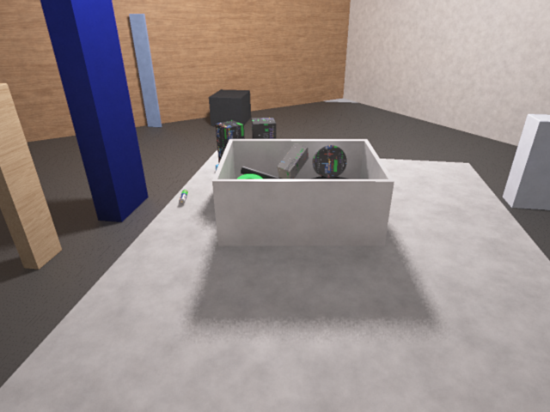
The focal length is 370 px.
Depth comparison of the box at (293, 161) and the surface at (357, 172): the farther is the surface at (357, 172).
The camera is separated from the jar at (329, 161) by 91 cm.
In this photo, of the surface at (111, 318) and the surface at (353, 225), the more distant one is the surface at (353, 225).
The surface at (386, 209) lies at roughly 84 cm from the camera.
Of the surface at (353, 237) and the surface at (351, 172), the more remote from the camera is the surface at (351, 172).
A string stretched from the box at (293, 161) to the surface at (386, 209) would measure 27 cm.
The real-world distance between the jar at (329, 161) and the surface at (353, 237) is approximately 19 cm.
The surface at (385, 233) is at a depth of 87 cm.
